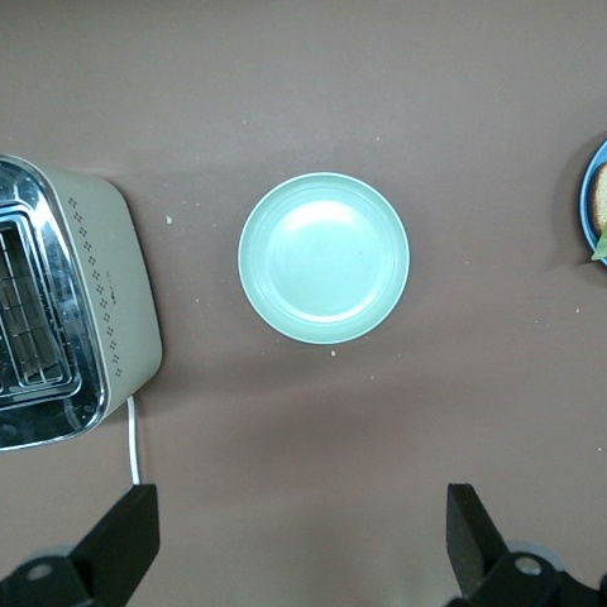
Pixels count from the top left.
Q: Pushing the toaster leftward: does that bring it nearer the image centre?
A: no
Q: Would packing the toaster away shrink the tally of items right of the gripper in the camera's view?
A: no
